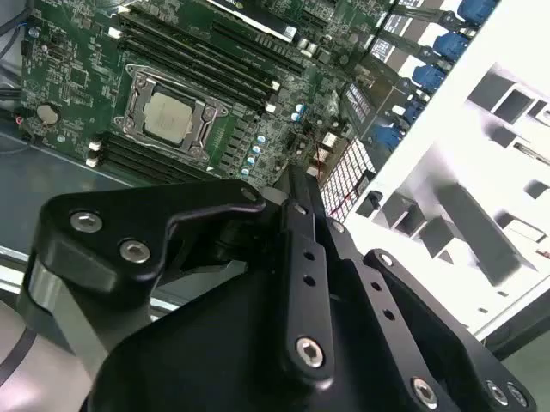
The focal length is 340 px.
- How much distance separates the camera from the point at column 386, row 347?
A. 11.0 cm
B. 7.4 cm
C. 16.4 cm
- B
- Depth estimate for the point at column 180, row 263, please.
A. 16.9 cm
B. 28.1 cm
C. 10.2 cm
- C
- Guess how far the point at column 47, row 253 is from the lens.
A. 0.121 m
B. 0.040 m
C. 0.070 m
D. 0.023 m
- C
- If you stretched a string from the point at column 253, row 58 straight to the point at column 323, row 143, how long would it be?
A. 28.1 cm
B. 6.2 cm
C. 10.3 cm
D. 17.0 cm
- C
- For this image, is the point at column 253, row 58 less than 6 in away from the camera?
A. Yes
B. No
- B
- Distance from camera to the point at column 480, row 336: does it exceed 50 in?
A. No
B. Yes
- A
